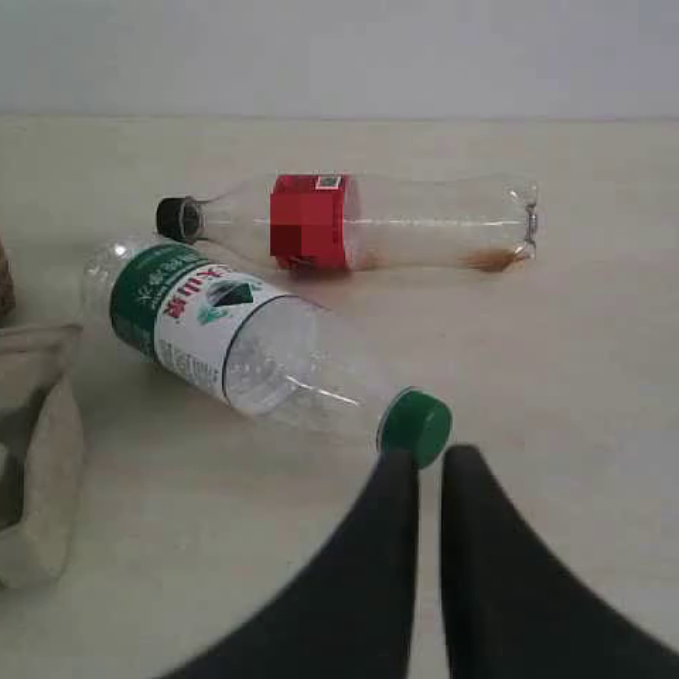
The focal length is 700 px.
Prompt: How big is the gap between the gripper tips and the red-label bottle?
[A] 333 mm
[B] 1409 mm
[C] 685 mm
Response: A

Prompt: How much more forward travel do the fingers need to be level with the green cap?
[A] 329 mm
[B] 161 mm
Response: B

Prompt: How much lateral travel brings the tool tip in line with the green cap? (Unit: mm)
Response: 4 mm to the left

